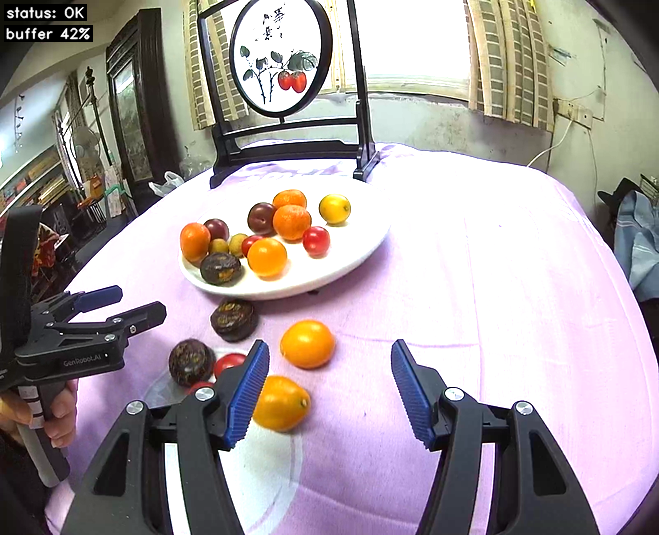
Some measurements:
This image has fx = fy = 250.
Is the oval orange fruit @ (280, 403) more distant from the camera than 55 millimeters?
Yep.

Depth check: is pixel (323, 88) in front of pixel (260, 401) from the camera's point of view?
Nope.

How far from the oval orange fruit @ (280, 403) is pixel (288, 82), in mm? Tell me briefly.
Around 495 millimeters, point to point.

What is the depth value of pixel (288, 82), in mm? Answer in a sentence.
That's 359 millimeters.

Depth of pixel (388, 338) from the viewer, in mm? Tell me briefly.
192 millimeters or so.

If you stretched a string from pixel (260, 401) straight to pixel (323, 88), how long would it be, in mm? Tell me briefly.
approx 1138 millimeters

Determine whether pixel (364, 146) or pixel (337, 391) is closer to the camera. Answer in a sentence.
Pixel (337, 391) is in front.

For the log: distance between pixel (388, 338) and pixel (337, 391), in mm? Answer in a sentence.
They're about 58 millimeters apart.

